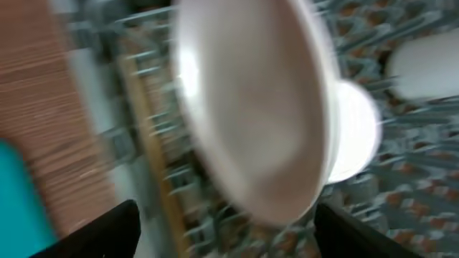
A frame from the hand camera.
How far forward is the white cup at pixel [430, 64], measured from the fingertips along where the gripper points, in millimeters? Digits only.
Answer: 164
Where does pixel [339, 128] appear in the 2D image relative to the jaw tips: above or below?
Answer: Above.
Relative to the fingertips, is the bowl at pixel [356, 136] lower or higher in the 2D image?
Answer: Higher.
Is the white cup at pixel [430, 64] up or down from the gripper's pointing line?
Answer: up
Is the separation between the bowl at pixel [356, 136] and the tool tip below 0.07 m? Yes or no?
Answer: No.
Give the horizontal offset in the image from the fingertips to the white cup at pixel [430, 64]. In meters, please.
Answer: 0.201 right
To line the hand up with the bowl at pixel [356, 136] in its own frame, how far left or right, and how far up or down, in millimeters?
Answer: 118 right, 24 down
